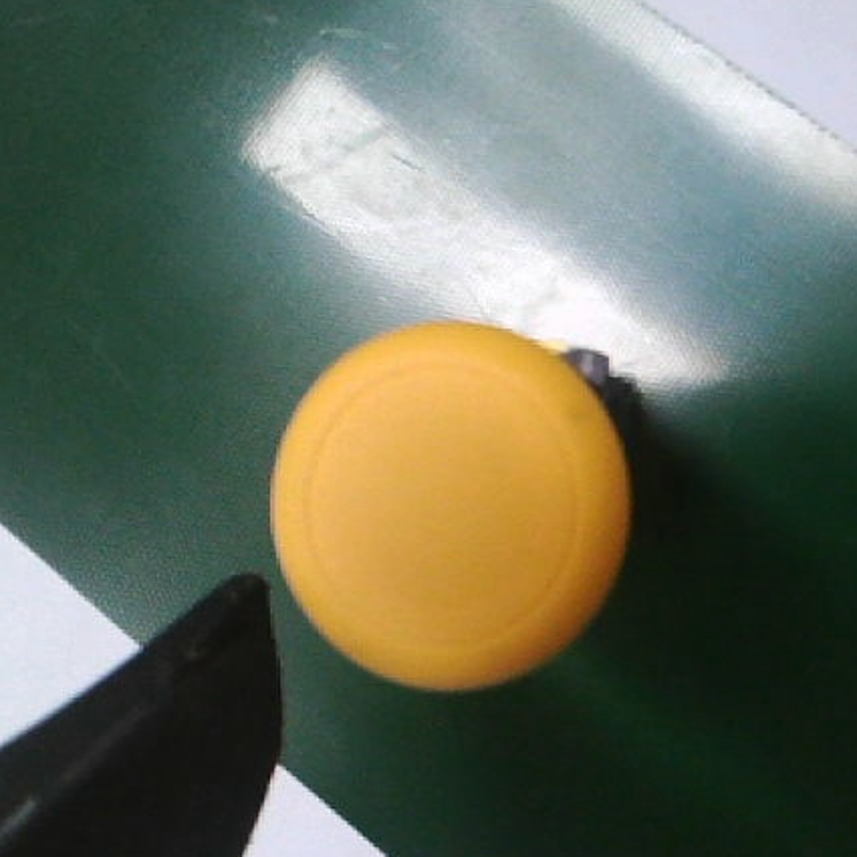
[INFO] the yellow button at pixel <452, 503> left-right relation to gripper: left
